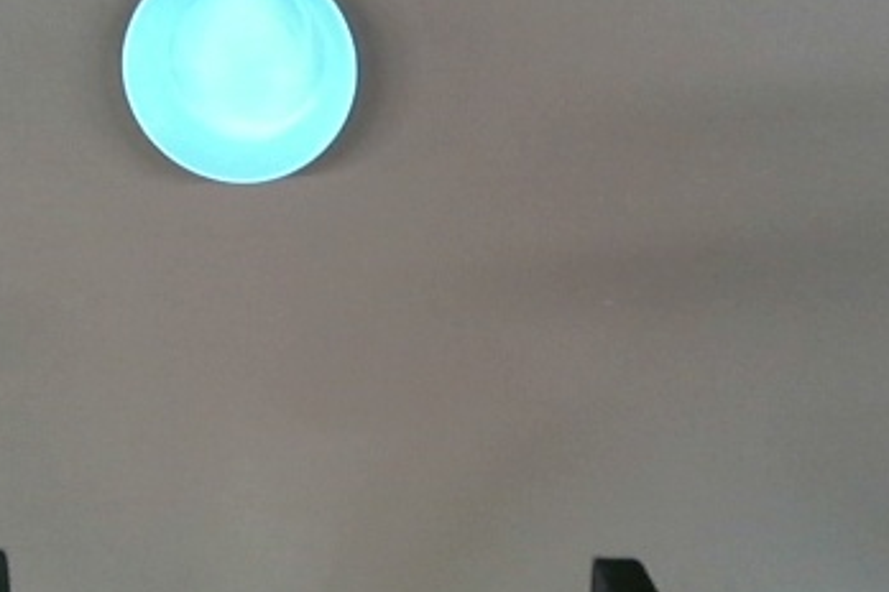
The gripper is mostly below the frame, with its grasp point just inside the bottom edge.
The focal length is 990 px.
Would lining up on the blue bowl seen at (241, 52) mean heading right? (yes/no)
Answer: no
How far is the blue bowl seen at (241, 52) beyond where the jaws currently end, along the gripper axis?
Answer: approximately 40.0cm
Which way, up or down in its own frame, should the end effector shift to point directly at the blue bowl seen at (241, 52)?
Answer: up
